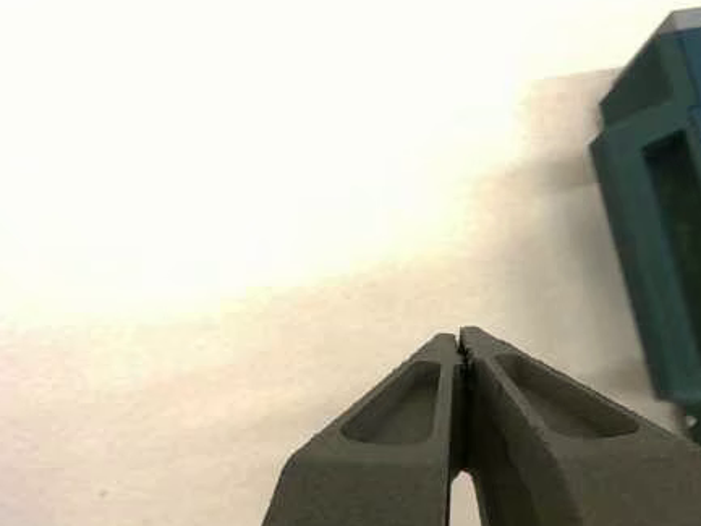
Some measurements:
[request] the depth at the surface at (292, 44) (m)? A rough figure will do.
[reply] ~0.39 meters
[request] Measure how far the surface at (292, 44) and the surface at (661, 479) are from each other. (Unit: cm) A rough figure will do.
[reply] ~35 centimeters
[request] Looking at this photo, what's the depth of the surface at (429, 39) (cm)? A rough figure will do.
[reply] ~39 centimeters
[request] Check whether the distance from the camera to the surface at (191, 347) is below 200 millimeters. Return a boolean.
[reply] false
